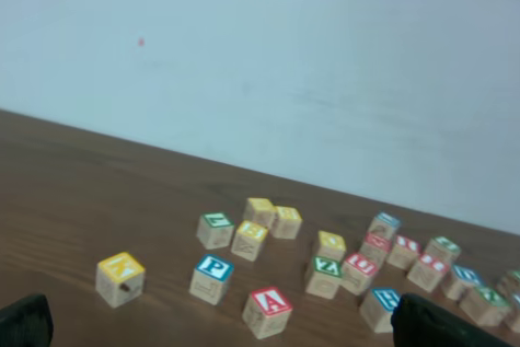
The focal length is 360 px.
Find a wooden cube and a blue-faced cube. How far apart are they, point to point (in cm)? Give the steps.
Wooden cube: at (268, 308), depth ~ 30.5 cm
Blue-faced cube: at (212, 270), depth ~ 33.1 cm
Offset across the image ~ 5.5 cm
Depth offset = 33.1 - 30.5 = 2.6 cm
Distance = sqrt(offset across the image**2 + depth offset**2) = sqrt(5.5**2 + 2.6**2) = 6.1 cm
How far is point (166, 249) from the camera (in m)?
0.392
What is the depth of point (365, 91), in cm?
54.7
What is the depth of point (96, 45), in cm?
56.0
